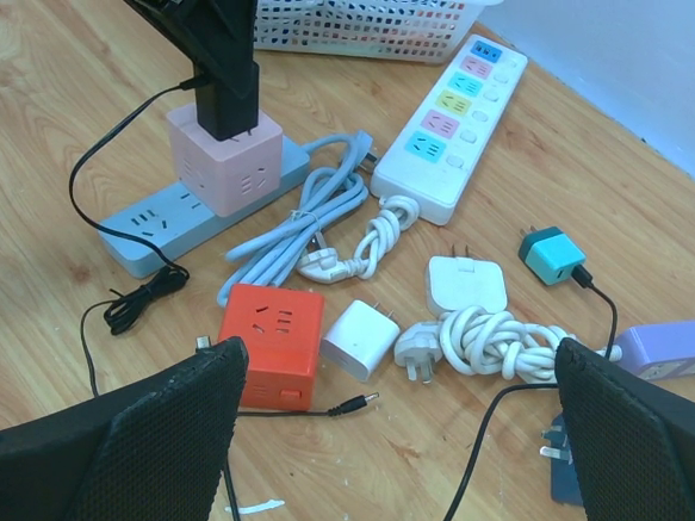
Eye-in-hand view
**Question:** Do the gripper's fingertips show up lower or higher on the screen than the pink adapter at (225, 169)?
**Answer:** In the image, the gripper's fingertips appear lower than the pink adapter at (225, 169).

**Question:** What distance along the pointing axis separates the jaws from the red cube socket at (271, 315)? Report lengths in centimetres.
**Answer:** The red cube socket at (271, 315): 10.8 centimetres.

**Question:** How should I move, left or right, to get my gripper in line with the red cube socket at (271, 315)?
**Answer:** Left for the red cube socket at (271, 315).

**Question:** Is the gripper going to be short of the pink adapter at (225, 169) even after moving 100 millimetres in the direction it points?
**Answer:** Yes.

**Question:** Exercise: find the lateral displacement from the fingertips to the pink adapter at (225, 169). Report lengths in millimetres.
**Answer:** About 129 millimetres to the left.

